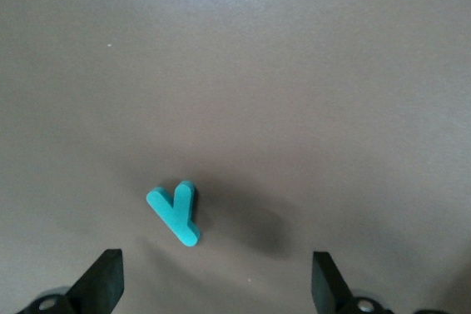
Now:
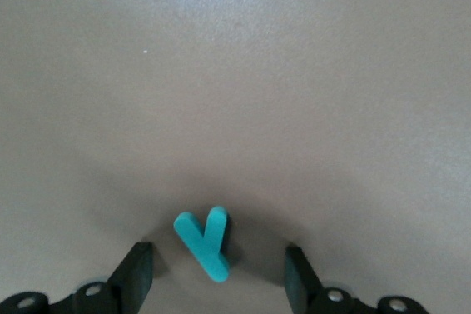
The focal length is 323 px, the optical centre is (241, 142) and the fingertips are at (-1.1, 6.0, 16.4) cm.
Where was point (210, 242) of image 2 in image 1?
[179, 213]
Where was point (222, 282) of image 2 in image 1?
[193, 246]
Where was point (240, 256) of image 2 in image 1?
[211, 223]
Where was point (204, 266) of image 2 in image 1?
[175, 233]
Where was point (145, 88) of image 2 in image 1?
[111, 78]
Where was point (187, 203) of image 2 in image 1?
[159, 177]
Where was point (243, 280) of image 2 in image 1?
[215, 244]
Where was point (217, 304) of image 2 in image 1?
[190, 264]
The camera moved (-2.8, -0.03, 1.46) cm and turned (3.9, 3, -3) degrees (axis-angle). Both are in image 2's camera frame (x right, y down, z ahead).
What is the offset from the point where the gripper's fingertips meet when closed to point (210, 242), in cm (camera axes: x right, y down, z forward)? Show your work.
In image 1: (179, 213)
Lens distortion: small
Without the rotation = (179, 213) rotated by (-3.9, -3, 3) degrees = (156, 234)
Parallax in x = 156 - 210 = -54 px
Pixels from centre = 156 - 241 = -85 px
Depth = (focal length * move right - pixels from centre * move ahead) / parallax = (323 * (-2.8) - (-85) * 1.46) / (-54) = (-904.4 - (-124.1)) / (-54) = -780.3 / (-54) = 14.4 cm
Right of the camera = (x - centre x) * depth / focal length = (210 - 241) * 14.4 / 323 = -1.4 cm
Down from the camera = (y - centre y) * depth / focal length = (242 - 142) * 14.4 / 323 = 4.5 cm
From the fingertips = (right, down, depth) - fingertips = (-1.4, 4.5, 14.4) - (-1.1, 6.0, 16.4) = (-0.3, -1.5, -2.0) cm
Between the fingers? maybe
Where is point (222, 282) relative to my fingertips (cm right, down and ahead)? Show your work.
In image 1: (193, 246)
Lens distortion: small
Without the rotation = (193, 246) rotated by (-3.9, -3, 3) degrees = (168, 269)
Parallax in x = 168 - 222 = -54 px
Pixels from centre = 168 - 241 = -73 px
Depth = (focal length * move right - pixels from centre * move ahead) / parallax = (323 * (-2.8) - (-73) * 1.46) / (-54) = (-904.4 - (-106.58)) / (-54) = -797.82 / (-54) = 14.8 cm
Right of the camera = (x - centre x) * depth / focal length = (222 - 241) * 14.8 / 323 = -0.9 cm
Down from the camera = (y - centre y) * depth / focal length = (282 - 142) * 14.8 / 323 = 6.4 cm
From the fingertips = (right, down, depth) - fingertips = (-0.9, 6.4, 14.8) - (-1.1, 6.0, 16.4) = (0.2, 0.4, -1.6) cm
Between the fingers? yes
